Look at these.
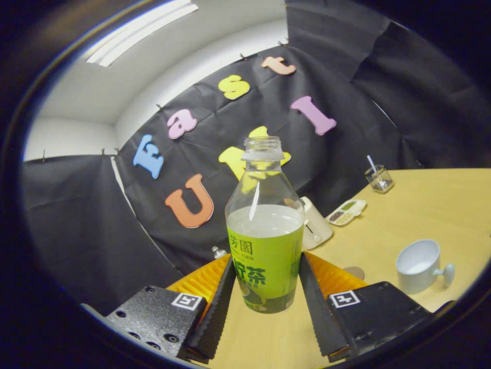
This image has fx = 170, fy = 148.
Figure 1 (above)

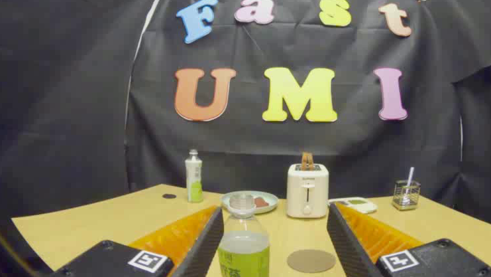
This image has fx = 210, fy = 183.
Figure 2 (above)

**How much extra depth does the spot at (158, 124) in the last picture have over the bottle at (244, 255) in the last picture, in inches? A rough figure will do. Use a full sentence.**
The depth of the spot at (158, 124) in the last picture exceeds that of the bottle at (244, 255) in the last picture by 32 in.

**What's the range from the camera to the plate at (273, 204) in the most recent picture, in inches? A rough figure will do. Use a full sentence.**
The distance from the camera to the plate at (273, 204) in the most recent picture is 27 in.

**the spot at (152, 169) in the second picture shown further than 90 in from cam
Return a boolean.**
False

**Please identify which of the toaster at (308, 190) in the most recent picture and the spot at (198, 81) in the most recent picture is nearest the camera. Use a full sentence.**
Between the toaster at (308, 190) in the most recent picture and the spot at (198, 81) in the most recent picture, the lens is nearest to the toaster at (308, 190) in the most recent picture.

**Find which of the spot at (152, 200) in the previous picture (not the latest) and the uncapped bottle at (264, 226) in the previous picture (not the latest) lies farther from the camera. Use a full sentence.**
Out of the spot at (152, 200) in the previous picture (not the latest) and the uncapped bottle at (264, 226) in the previous picture (not the latest), the one further from the camera is the spot at (152, 200) in the previous picture (not the latest).

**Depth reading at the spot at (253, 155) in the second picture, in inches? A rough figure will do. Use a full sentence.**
In camera coordinates, the spot at (253, 155) in the second picture has a depth of 38 in.

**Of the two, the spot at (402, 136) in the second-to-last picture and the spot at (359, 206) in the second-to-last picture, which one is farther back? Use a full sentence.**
Comparing the spot at (402, 136) in the second-to-last picture with the spot at (359, 206) in the second-to-last picture, the object at greater depth is the spot at (402, 136) in the second-to-last picture.

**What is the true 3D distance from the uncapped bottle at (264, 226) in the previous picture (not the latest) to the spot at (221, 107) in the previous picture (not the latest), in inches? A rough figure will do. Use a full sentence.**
The distance of the uncapped bottle at (264, 226) in the previous picture (not the latest) from the spot at (221, 107) in the previous picture (not the latest) is about 42 in.

